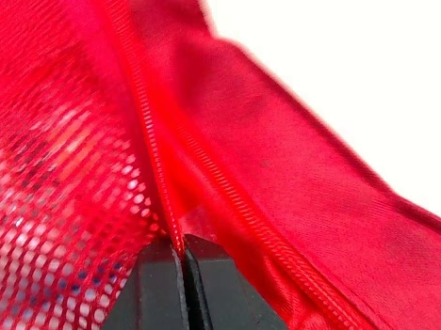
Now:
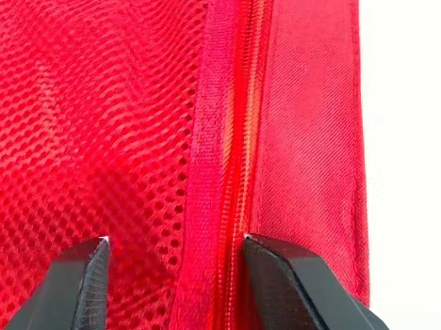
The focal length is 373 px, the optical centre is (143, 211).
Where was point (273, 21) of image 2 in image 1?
out of view
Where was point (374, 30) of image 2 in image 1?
out of view
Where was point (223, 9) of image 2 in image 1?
out of view
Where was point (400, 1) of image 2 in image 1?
out of view
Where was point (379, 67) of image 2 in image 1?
out of view
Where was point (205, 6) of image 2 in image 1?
out of view
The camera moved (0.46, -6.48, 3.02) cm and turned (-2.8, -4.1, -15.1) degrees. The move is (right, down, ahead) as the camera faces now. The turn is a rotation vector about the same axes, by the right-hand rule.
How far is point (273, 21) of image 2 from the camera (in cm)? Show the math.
Match in image 1: out of view, so can't triangulate
Depth ≈ 11.2 cm
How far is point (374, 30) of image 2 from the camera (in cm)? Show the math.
Match in image 1: out of view, so can't triangulate
Depth ≈ 12.2 cm
